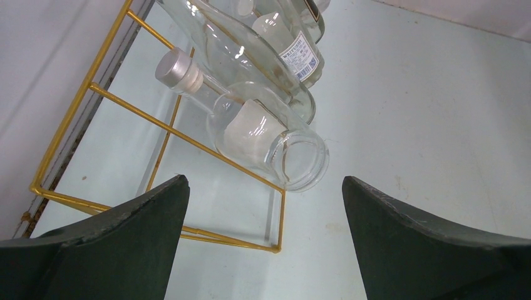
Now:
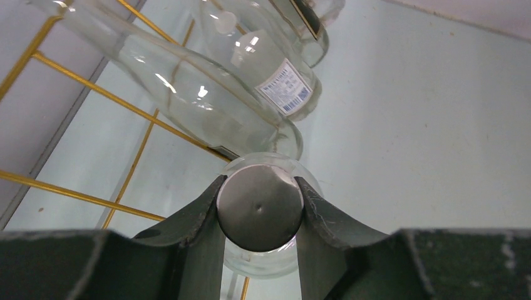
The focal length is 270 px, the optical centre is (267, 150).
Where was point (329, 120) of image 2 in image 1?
[328, 91]
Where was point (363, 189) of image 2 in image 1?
[364, 144]
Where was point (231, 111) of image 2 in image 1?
[262, 72]
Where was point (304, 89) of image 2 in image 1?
[313, 58]
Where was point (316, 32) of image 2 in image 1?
[316, 16]
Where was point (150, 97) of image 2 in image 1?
[202, 56]
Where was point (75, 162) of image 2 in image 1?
[110, 135]
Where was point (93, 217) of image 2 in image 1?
[134, 181]
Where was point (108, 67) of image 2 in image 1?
[129, 54]
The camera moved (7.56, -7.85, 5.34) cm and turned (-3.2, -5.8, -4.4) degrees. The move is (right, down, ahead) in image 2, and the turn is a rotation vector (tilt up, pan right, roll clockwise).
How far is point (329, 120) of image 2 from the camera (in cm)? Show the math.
In image 1: (328, 91)
Lens distortion: small
Corrected for the turn = (328, 91) rotated by (3.2, 5.8, 4.4) degrees = (364, 79)
Shift in y = 79 - 120 = -41 px
Pixels from centre = 79 - 150 = -71 px
Depth = (focal length * move down - pixels from centre * move ahead) / shift = (270 * (-7.85) - (-71) * 5.34) / (-41) = (-2119.5 - (-379.14)) / (-41) = -1740.36 / (-41) = 42.4 cm
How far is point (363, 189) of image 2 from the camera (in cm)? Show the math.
In image 1: (364, 144)
Lens distortion: small
Corrected for the turn = (364, 144) rotated by (3.2, 5.8, 4.4) degrees = (397, 137)
Shift in y = 137 - 189 = -52 px
Pixels from centre = 137 - 150 = -13 px
Depth = (focal length * move down - pixels from centre * move ahead) / shift = (270 * (-7.85) - (-13) * 5.34) / (-52) = (-2119.5 - (-69.42)) / (-52) = -2050.08 / (-52) = 39.4 cm
